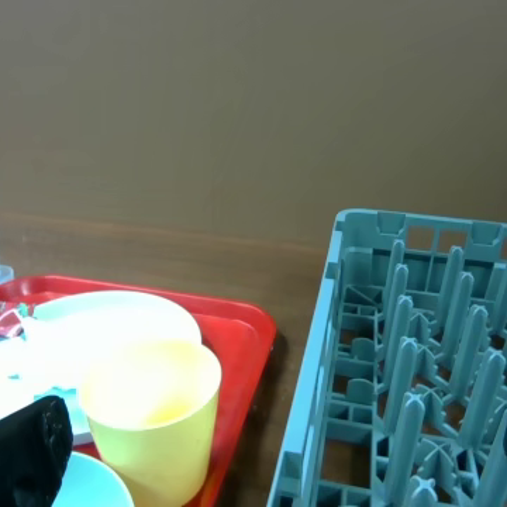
### If you stood in front of the camera, facing it, which way, right or left, would you turn your head to look straight at the yellow cup?
right

### If the gripper pushed the yellow cup sideways away from itself, which way would the yellow cup slide, left or right, from the camera's view?
left

